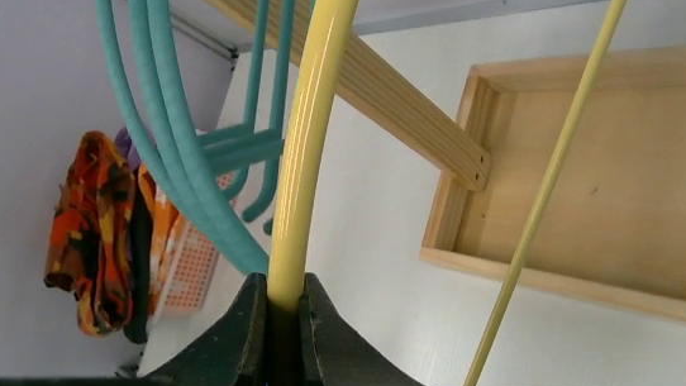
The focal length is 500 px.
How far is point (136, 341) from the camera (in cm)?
78.9
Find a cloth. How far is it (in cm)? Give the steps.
Position in the image: (89, 241)
Opposite edges: (87, 333), (91, 132)
Size in the image = √((91 − 87)² + (333 − 132)²) = 201 px
True size ≈ 32.1 cm
Distance = focal length × true size ÷ size in the image = 500 × 32.1 ÷ 201 = 79.9 cm
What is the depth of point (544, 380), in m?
0.48
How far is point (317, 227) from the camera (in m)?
0.75
